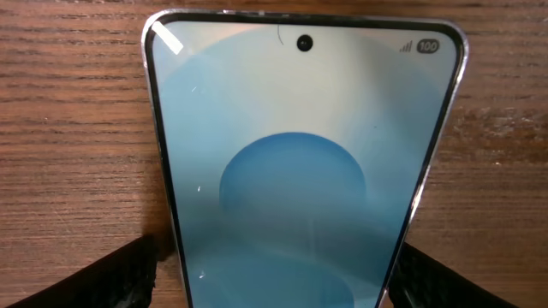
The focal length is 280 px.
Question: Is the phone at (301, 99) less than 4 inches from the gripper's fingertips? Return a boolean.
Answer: true

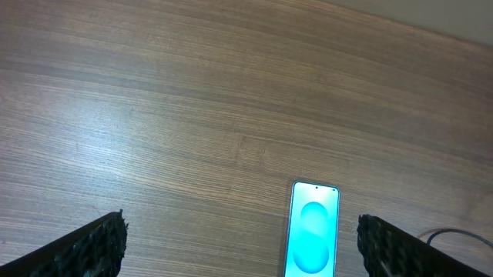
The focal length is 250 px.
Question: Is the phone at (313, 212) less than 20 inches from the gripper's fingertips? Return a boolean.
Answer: true

